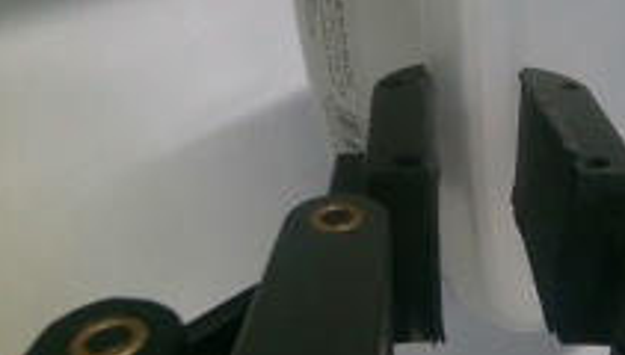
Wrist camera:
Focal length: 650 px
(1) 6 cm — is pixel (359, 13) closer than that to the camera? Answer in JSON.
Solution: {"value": false}
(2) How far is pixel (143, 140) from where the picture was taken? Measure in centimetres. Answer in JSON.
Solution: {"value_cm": 17.5}
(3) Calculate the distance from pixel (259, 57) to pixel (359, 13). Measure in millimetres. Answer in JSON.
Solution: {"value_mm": 75}
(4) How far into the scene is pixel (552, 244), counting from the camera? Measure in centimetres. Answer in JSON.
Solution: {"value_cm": 8.1}
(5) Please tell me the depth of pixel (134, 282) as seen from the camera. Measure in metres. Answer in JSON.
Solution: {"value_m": 0.158}
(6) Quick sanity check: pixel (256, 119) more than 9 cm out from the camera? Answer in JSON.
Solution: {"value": true}
